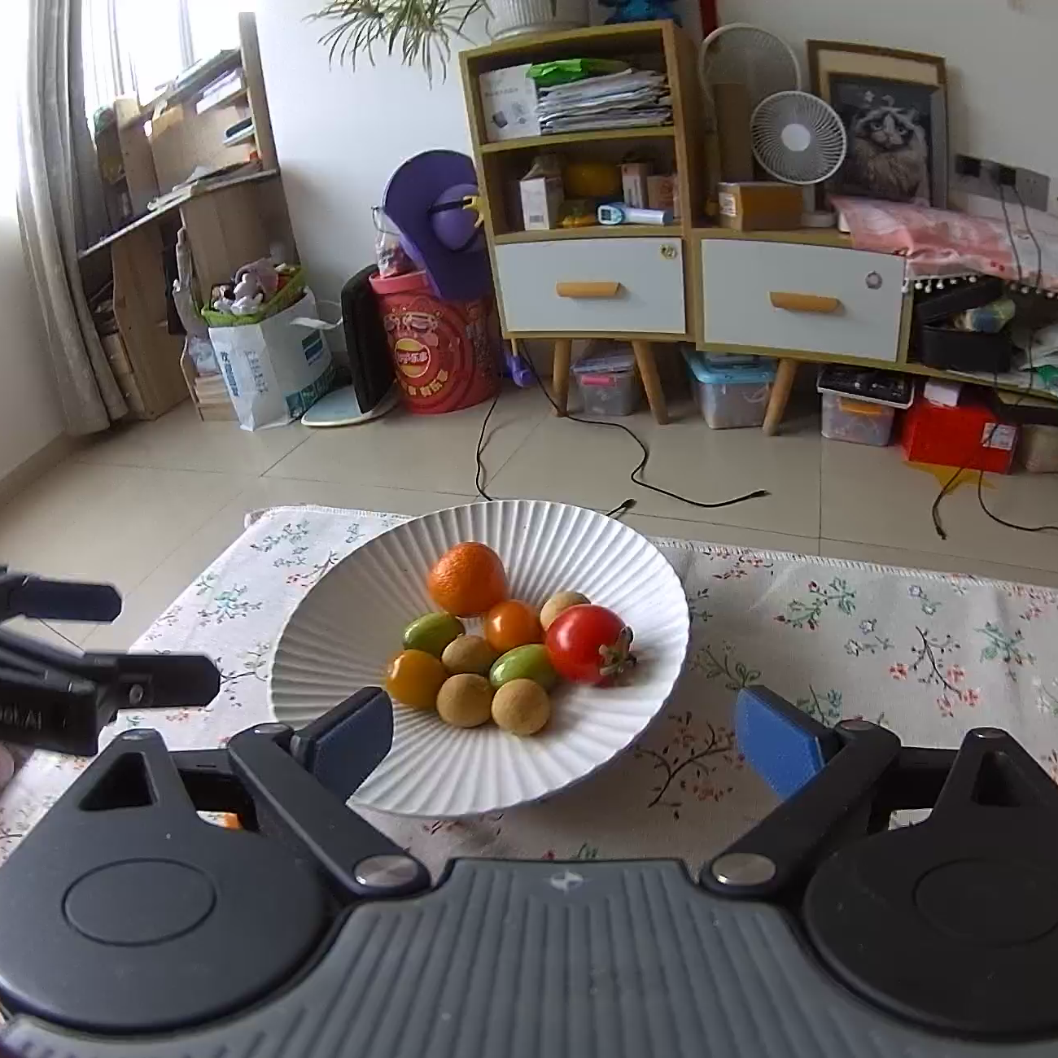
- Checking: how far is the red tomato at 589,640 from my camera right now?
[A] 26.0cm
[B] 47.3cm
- A
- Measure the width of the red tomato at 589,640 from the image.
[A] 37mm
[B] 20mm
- A
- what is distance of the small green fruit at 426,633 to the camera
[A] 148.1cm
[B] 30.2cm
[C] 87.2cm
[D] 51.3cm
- B
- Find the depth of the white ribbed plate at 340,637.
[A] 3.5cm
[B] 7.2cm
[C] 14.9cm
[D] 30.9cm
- D
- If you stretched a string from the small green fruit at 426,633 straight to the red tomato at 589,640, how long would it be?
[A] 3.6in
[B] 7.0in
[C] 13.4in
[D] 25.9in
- A
